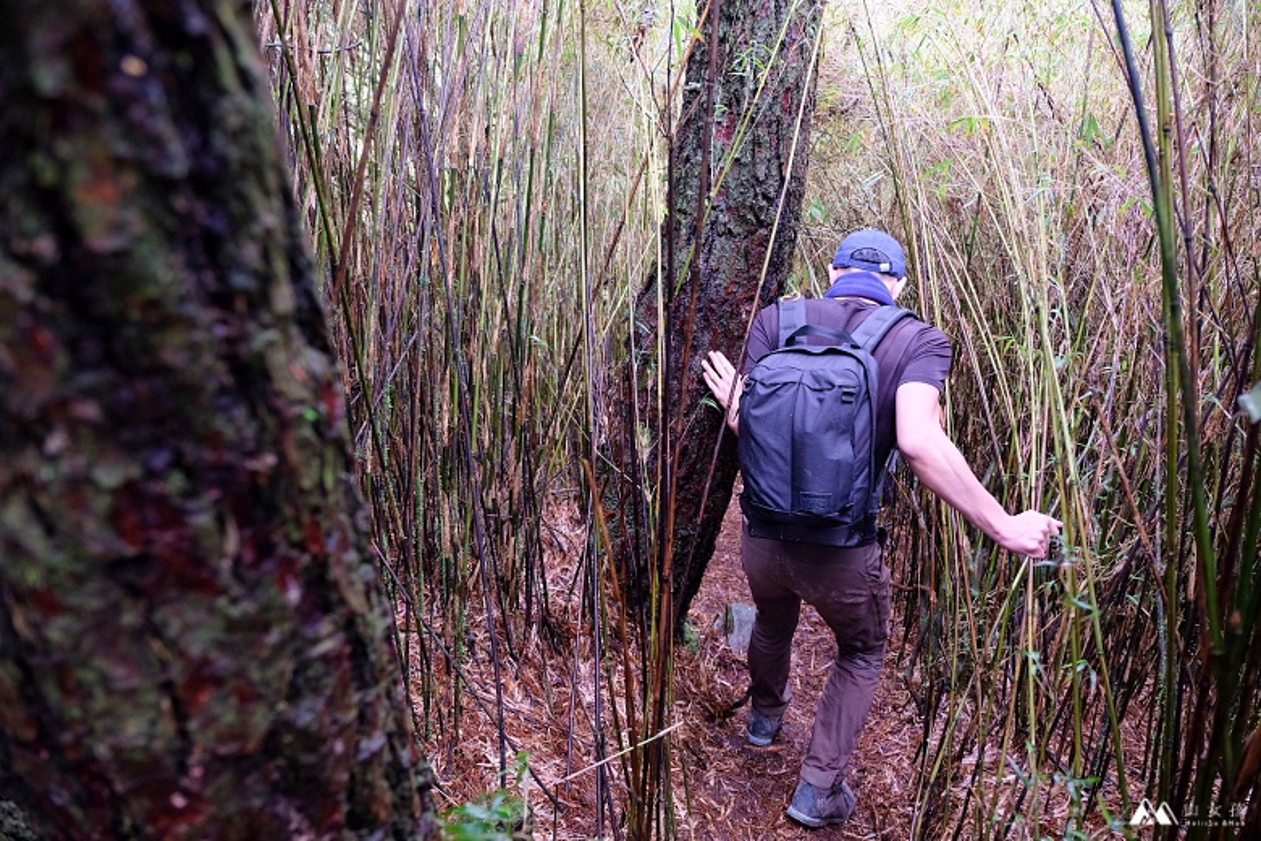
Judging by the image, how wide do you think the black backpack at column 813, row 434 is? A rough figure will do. 31 centimeters
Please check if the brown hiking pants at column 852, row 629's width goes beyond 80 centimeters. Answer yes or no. no
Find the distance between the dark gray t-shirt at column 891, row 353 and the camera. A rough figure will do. 209 centimeters
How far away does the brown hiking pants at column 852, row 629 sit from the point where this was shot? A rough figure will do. 228 centimeters
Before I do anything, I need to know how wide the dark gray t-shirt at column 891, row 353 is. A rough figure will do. 46 centimeters
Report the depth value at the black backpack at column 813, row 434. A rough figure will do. 202 centimeters
